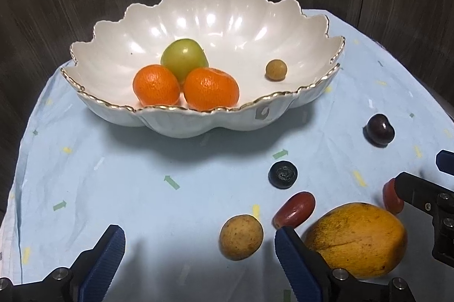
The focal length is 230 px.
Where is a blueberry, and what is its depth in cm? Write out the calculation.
Location: (283, 174)
Edges: (276, 188), (289, 161)
Size in the image = √((289 - 276)² + (188 - 161)²) = 30 px
True size ≈ 2.2 cm
Distance from the camera = focal length × true size / size in the image = 230 × 2.2 / 30 = 16.9 cm
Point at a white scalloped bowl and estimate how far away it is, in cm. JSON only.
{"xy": [98, 38], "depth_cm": 23.0}
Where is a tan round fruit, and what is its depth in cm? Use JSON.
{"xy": [241, 237], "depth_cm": 12.4}
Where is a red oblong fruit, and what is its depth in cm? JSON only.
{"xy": [295, 209], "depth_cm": 13.6}
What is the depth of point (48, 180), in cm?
18.4
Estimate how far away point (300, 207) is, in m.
0.136
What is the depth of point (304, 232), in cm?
13.8
